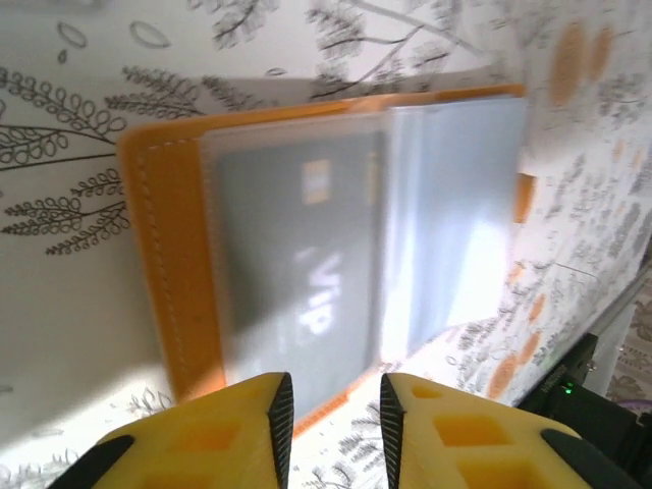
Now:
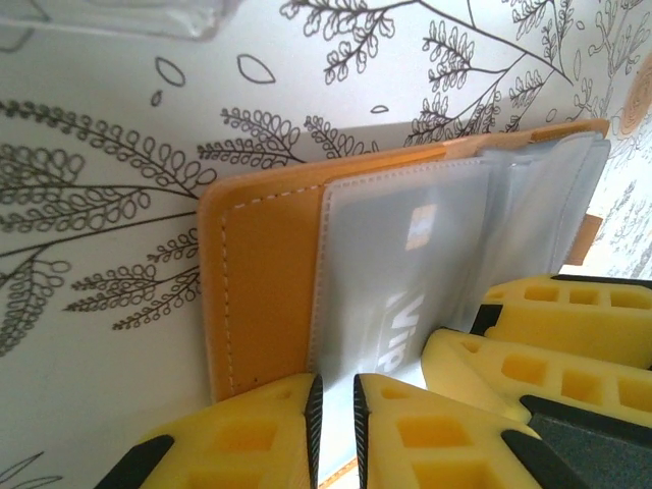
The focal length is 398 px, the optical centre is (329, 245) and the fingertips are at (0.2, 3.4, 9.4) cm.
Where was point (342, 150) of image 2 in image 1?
[243, 107]
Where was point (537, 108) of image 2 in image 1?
[446, 76]
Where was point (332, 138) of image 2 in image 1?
[231, 96]
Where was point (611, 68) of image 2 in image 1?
[522, 42]
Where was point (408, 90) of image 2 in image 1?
[300, 56]
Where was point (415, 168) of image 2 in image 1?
[296, 123]
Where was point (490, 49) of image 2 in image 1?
[382, 21]
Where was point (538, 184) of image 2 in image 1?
[445, 139]
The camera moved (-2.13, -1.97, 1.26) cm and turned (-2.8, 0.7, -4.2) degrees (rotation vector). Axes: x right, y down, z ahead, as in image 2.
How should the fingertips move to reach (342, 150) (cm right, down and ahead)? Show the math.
Match in image 1: (243, 107)
Lens distortion: small
With the camera's turn undone = (243, 107) rotated by (2.8, -0.7, 4.2) degrees = (248, 78)
Parallax in x = 248 - 342 = -94 px
Pixels from centre = 248 - 329 = -81 px
Depth = (focal length · move right - pixels from centre · move ahead) / parallax = (398 · (-2.13) - (-81) · 1.26) / (-94) = (-847.74 - (-102.06)) / (-94) = -745.68 / (-94) = 7.9 cm
Right of the camera = (x - centre x) · depth / focal length = (342 - 329) · 7.9 / 398 = 0.3 cm
Down from the camera = (y - centre y) · depth / focal length = (150 - 245) · 7.9 / 398 = -1.9 cm
Offset = (right, down, depth) - fingertips = (0.3, -1.9, 7.9) - (0.2, 3.4, 9.4) = (0.1, -5.3, -1.5) cm
Between the fingers? no
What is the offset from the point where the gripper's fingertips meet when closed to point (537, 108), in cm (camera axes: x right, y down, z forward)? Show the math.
Match in image 1: (446, 76)
Lens distortion: small
With the camera's turn undone = (446, 76) rotated by (2.8, -0.7, 4.2) degrees = (456, 62)
Parallax in x = 456 - 537 = -81 px
Pixels from centre = 456 - 329 = 127 px
Depth = (focal length · move right - pixels from centre · move ahead) / parallax = (398 · (-2.13) - 127 · 1.26) / (-81) = (-847.74 - 160.02) / (-81) = -1007.76 / (-81) = 12.4 cm
Right of the camera = (x - centre x) · depth / focal length = (537 - 329) · 12.4 / 398 = 6.5 cm
Down from the camera = (y - centre y) · depth / focal length = (108 - 245) · 12.4 / 398 = -4.3 cm
Offset = (right, down, depth) - fingertips = (6.5, -4.3, 12.4) - (0.2, 3.4, 9.4) = (6.3, -7.7, 3.0) cm
Between the fingers? no
